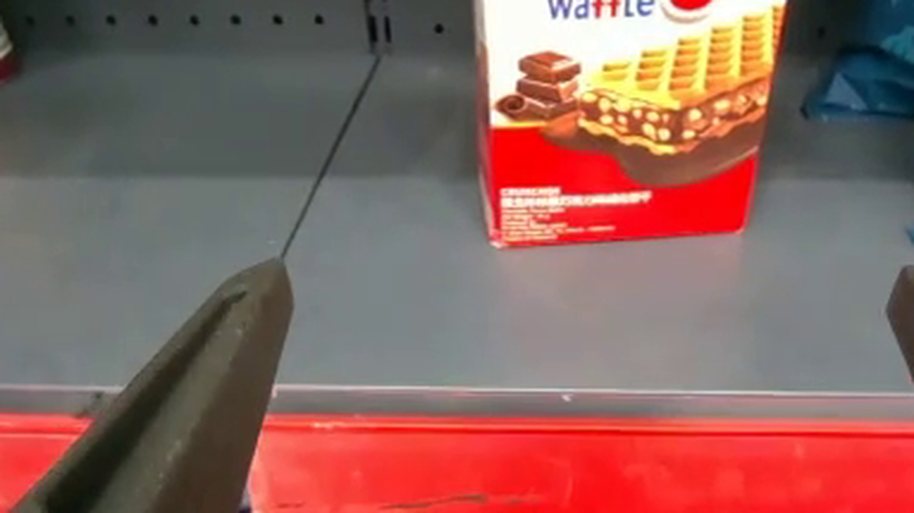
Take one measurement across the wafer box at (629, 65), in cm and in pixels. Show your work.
True size ~ 11.2 cm
Opposite edges: (480, 65), (774, 65)
Size in the image = 774 - 480 = 294 px
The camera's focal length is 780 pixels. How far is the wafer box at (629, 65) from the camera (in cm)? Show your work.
Depth = focal length * true size / size in the image = 780 * 11.2 / 294 = 29.7 cm
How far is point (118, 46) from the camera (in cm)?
48.9
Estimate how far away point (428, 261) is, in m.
0.32
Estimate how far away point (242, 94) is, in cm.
42.4
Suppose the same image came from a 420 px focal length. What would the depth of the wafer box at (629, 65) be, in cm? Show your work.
Depth = focal length * true size / size in the image = 420 * 11.2 / 294 = 16.0 cm
